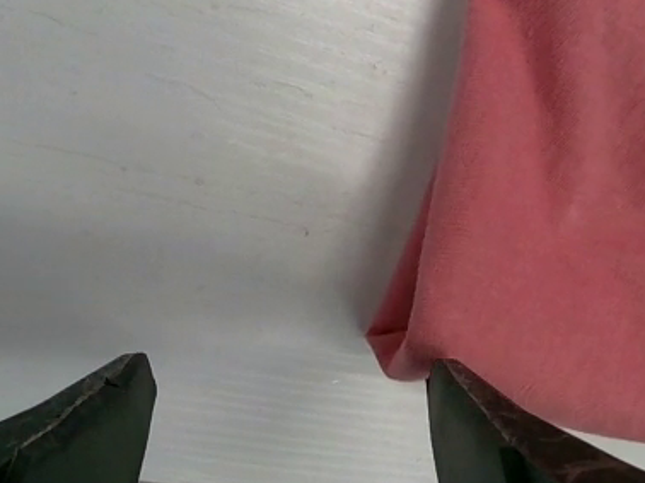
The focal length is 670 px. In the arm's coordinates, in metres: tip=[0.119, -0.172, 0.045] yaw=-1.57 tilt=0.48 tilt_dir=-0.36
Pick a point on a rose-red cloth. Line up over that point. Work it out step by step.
Rose-red cloth: at (637, 251)
Where the gripper would land: (270, 308)
Offset right in the image ≈ 0.094 m
Offset up in the image ≈ 0.015 m
Image right, in the arm's axes = (cos(yaw), sin(yaw)) = (cos(-1.57), sin(-1.57)) = (0.001, -1.000)
Image up, in the arm's axes = (-sin(yaw), cos(yaw)) = (1.000, 0.001)
Move = offset right × image right + offset up × image up = 0.094 × (0.001, -1.000) + 0.015 × (1.000, 0.001) = (0.015, -0.094) m
Target = tip + move = (0.119, -0.172) + (0.015, -0.094) = (0.134, -0.266) m
Distance to move = √(0.015² + (-0.094)²) = 0.095 m
Lined up to begin with (within 0.02 m)? 0.095 ≥ 0.02, so no
